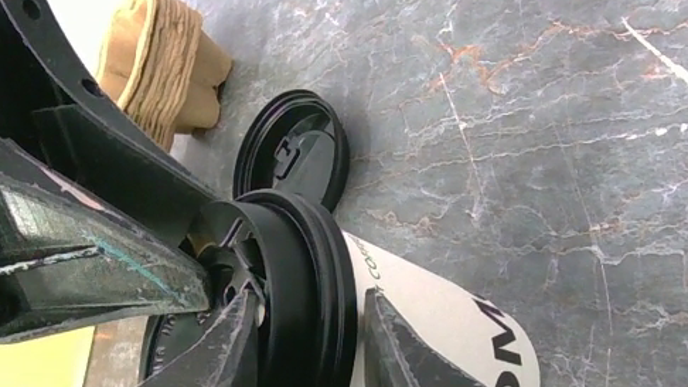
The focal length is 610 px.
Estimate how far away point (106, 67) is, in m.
0.492
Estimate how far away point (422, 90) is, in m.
0.304
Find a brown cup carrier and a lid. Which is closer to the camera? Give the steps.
Brown cup carrier: at (164, 65), depth ≈ 43.3 cm
Lid: at (293, 155), depth ≈ 36.3 cm
Compare the depths: 36.3 < 43.3
Closer to the camera: lid
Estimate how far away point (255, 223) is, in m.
0.159
